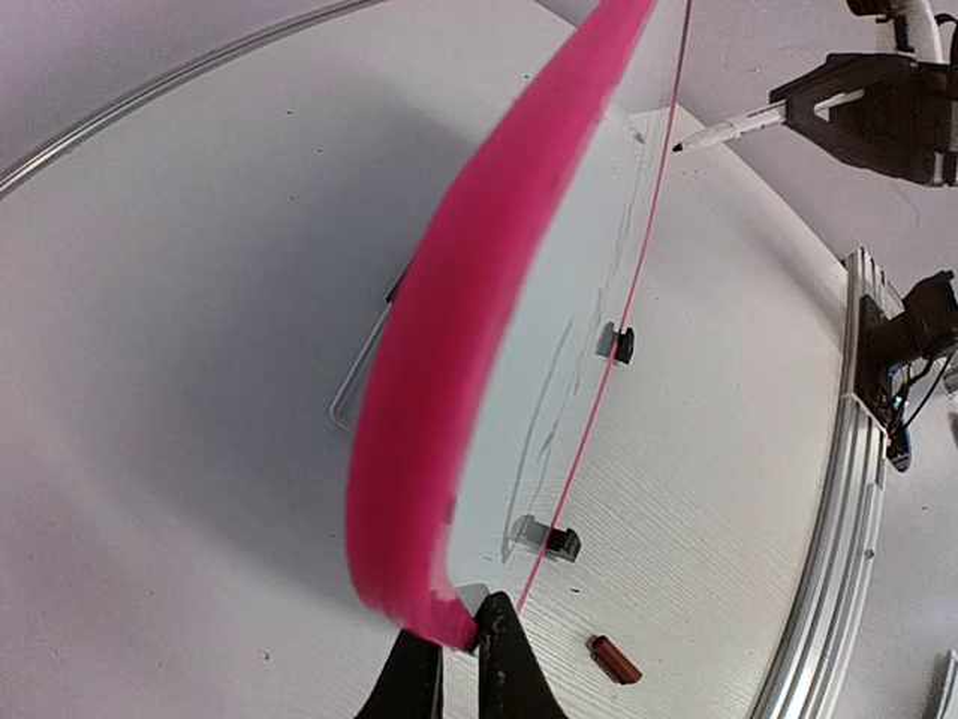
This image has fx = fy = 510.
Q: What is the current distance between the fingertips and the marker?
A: 24.6 centimeters
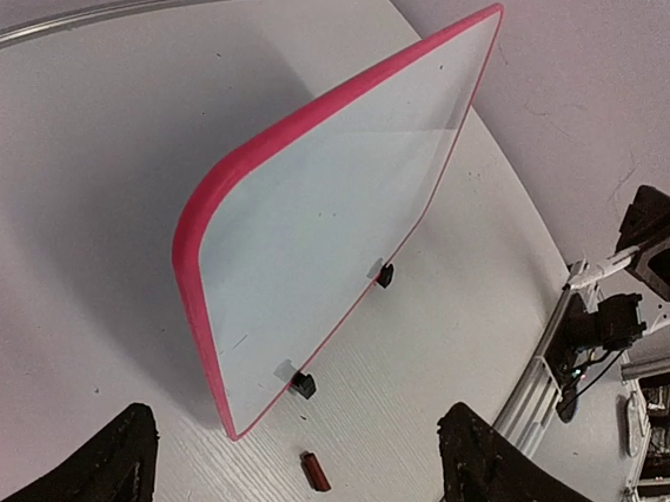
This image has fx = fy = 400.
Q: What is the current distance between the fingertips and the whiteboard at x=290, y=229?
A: 7.6 centimeters
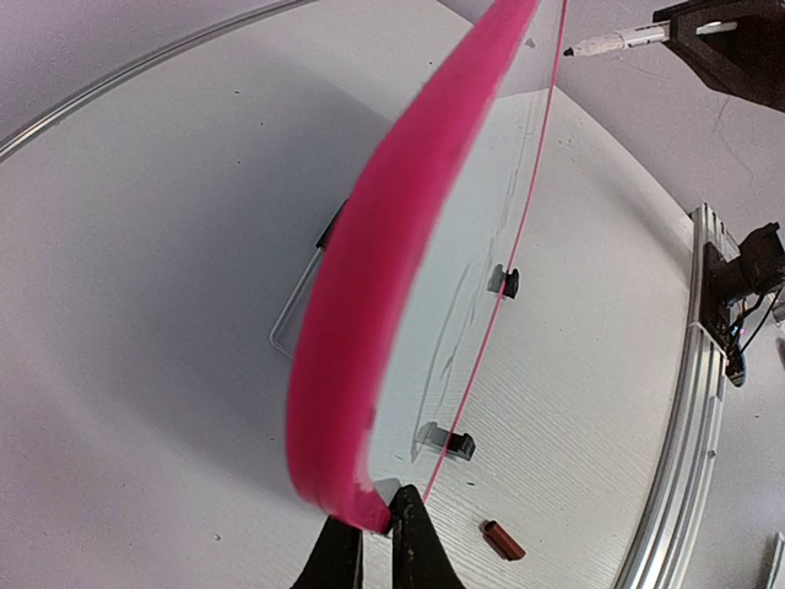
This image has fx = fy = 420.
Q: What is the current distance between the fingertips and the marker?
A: 22.9 centimeters
